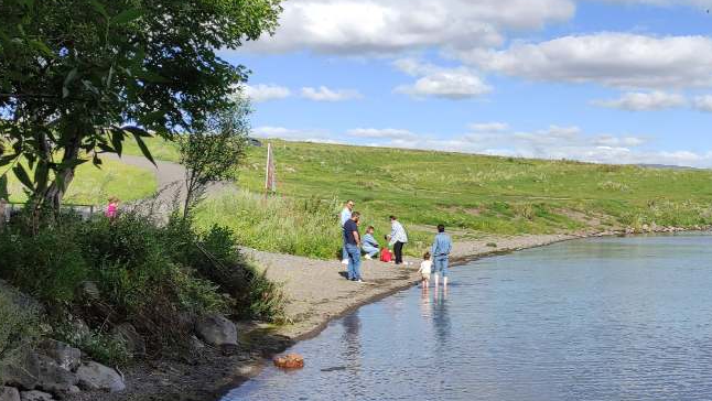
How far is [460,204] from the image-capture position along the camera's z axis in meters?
79.1

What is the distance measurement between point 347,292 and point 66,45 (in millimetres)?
18086

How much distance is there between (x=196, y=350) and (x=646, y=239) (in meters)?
59.8

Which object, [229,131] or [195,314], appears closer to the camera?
[195,314]

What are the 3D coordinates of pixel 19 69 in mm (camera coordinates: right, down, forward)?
(-2272, -879, 7355)

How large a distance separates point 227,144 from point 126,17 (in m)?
25.4

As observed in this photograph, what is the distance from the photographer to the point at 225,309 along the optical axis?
23.3m

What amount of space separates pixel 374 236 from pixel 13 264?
32735 millimetres

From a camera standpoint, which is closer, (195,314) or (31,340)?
(31,340)

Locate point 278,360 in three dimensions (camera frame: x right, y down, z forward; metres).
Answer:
(-1.49, 3.11, 19.91)

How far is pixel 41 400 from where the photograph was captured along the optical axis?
1390cm

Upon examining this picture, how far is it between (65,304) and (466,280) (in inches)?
934

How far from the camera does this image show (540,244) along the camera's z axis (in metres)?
65.5

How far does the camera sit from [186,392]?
664 inches

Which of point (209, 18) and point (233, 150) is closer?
point (209, 18)

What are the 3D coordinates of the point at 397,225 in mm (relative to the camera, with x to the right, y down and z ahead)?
(1754, 1047, 42803)

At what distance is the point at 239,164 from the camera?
33.3 metres

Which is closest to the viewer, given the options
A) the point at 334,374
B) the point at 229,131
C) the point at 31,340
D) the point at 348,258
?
the point at 31,340

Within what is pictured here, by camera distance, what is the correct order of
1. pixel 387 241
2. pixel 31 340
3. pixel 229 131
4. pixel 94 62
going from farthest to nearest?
pixel 387 241
pixel 229 131
pixel 31 340
pixel 94 62

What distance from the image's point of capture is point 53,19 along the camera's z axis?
48.4 ft

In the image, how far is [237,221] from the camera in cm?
4154

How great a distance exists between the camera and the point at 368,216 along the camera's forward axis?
6307 cm

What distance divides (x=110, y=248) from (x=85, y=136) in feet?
44.2
